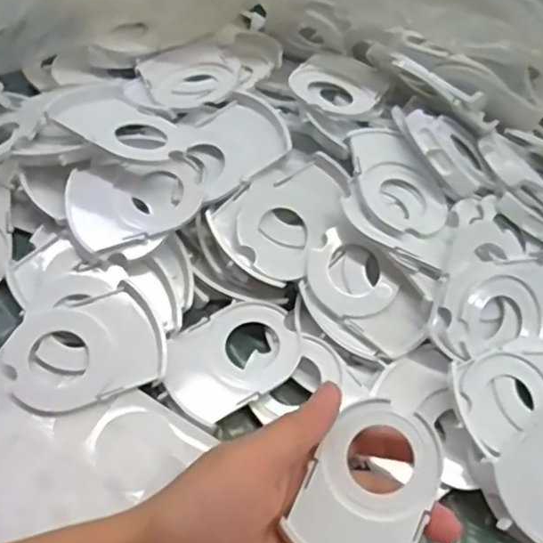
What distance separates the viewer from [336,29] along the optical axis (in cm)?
44.2

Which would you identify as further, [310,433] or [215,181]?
[215,181]

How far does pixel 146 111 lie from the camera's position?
40.3cm

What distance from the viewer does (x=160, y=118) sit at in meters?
0.399

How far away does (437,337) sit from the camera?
0.346m

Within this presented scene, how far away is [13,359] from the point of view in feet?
1.094

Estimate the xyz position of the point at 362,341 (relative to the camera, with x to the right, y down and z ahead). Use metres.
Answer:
(0.051, 0.039, 0.361)

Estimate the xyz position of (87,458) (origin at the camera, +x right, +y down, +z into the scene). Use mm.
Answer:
(-89, 91, 314)

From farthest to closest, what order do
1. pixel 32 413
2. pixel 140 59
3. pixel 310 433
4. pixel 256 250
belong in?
pixel 140 59 > pixel 256 250 > pixel 32 413 > pixel 310 433

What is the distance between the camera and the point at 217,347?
0.354 m

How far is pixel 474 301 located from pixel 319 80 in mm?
170

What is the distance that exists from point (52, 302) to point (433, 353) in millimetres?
208

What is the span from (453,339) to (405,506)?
0.324ft

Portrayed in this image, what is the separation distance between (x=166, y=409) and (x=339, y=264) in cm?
12.4

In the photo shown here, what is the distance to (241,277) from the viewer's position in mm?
367

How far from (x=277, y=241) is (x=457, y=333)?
0.359 feet

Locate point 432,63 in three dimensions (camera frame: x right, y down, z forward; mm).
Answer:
(101, -131, 415)

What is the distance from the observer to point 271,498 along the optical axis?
0.265 metres

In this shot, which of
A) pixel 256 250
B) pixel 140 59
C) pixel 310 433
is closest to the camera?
pixel 310 433

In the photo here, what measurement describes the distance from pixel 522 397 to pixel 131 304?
21.3 centimetres

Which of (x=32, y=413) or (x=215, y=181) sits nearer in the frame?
(x=32, y=413)

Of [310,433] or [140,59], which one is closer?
[310,433]

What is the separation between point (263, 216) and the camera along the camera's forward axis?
0.368m
